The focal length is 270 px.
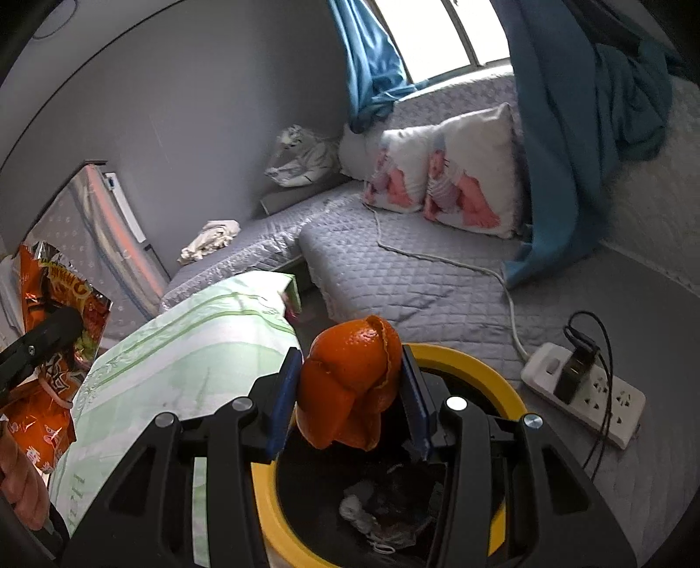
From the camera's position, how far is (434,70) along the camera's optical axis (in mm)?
1241

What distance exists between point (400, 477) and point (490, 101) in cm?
104.5

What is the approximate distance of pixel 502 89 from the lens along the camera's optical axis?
23.50 inches

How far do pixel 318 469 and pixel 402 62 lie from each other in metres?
2.092

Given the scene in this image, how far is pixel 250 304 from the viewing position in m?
0.543

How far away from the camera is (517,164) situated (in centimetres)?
57.5

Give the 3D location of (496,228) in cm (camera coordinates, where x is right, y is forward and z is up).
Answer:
(39.6, 64.2, 15.0)

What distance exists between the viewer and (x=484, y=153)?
614 millimetres

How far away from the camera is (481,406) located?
23.4 cm

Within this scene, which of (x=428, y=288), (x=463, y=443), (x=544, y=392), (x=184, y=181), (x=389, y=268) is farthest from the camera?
(x=184, y=181)

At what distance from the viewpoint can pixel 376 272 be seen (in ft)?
2.219

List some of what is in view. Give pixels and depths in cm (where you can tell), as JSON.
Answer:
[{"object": "yellow-rimmed trash bin", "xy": [495, 376], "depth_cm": 22.7}, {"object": "white power strip", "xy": [586, 393]}]

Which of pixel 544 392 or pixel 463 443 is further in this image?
pixel 544 392

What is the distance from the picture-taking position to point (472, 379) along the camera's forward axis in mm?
243

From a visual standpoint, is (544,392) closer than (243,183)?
Yes

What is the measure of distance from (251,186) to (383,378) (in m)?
2.282

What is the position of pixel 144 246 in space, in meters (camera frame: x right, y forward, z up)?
(-1.751, 1.779, 0.319)

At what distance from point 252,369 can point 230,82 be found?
236.6 cm
